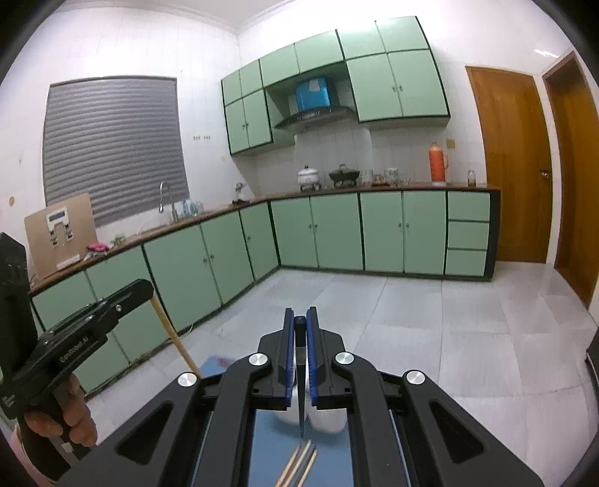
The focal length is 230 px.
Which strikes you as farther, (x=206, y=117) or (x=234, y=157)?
(x=234, y=157)

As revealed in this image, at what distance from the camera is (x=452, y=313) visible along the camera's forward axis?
4.211 feet

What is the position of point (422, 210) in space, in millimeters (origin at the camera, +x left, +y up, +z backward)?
(-970, 352, -1607)

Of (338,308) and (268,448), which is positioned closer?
(268,448)

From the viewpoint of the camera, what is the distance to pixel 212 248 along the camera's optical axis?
173.4 centimetres

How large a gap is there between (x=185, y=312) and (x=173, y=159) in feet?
4.804

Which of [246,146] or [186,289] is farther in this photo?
[246,146]

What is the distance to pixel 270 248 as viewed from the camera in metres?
2.399

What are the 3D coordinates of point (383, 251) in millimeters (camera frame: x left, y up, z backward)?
(-732, 33, -1902)

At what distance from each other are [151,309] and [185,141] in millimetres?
1686

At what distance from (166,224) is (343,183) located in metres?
1.668

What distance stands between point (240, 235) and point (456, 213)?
72.36 inches

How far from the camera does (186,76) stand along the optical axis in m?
1.760

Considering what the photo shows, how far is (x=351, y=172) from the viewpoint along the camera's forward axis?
6.642 feet

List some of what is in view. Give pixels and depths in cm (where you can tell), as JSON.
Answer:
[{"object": "grey slatted blind", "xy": [112, 146]}, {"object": "pale grey tiled floor", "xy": [449, 330], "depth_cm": 114.1}, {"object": "dark chopstick", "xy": [300, 386]}, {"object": "blue-fronted extractor hood", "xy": [313, 94], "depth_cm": 189.6}, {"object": "dark wooden counter", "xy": [374, 186], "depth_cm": 181.1}, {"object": "chrome tap", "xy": [174, 213], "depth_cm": 181.4}]

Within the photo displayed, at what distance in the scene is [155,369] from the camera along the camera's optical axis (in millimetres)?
1149

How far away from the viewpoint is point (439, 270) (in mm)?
1688

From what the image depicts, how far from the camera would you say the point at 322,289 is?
1.966 meters
